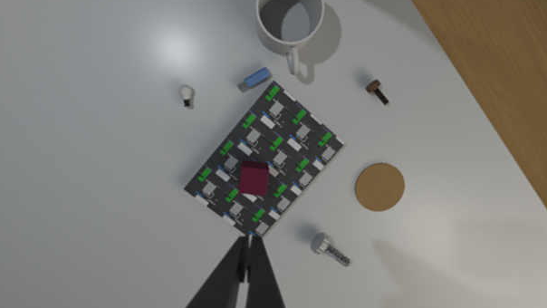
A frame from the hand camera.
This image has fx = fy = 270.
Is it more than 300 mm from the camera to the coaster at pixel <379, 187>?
yep
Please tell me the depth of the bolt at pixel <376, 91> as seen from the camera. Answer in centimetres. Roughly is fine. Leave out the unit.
44
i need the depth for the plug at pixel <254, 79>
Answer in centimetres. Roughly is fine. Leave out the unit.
43
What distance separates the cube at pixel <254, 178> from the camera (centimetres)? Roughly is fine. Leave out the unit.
41
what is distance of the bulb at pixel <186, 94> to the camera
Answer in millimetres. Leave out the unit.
419
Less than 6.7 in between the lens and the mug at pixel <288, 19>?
nope
